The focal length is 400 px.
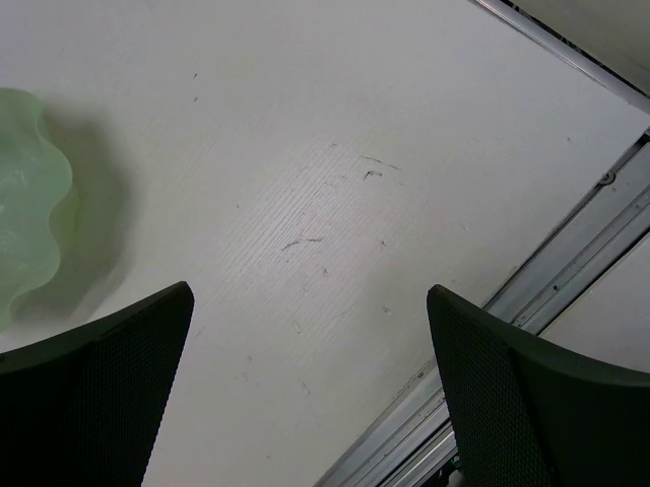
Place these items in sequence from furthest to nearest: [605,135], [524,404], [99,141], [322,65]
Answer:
[99,141] > [322,65] > [605,135] > [524,404]

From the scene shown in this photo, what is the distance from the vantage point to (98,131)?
1.238ft

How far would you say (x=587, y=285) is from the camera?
279 mm

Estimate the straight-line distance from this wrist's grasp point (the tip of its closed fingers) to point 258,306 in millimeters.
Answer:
187

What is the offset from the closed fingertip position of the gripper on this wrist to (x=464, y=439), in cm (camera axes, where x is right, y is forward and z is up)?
(4.4, -4.2, -3.5)

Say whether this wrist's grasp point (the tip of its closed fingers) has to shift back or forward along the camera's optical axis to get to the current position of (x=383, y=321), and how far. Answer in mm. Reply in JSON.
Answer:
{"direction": "forward", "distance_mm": 151}

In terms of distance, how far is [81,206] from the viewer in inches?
14.98

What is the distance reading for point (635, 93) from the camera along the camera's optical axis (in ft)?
0.858

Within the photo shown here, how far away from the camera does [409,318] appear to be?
0.969 ft

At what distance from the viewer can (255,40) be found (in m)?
0.335

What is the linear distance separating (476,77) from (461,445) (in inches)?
10.35

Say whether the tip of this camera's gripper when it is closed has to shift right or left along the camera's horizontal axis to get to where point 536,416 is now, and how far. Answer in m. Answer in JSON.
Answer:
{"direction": "right", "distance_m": 0.043}

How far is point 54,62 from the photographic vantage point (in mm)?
394

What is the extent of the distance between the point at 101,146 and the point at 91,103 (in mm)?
44

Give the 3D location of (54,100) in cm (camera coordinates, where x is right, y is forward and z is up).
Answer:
(-27.1, 39.3, 14.9)

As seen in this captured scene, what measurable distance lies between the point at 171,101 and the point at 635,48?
1.168ft

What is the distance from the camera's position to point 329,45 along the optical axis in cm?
31.8

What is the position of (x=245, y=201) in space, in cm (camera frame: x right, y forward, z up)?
(-6.7, 33.4, 4.0)

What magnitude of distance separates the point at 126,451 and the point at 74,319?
0.331 meters

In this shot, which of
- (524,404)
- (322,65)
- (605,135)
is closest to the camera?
(524,404)

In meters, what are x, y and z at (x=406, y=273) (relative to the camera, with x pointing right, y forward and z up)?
(0.061, 0.297, -0.018)

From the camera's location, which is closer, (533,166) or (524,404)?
(524,404)

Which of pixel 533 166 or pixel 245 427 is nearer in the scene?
pixel 533 166

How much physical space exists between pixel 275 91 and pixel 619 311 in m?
0.298

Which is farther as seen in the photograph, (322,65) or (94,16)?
(94,16)

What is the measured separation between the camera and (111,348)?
0.100m
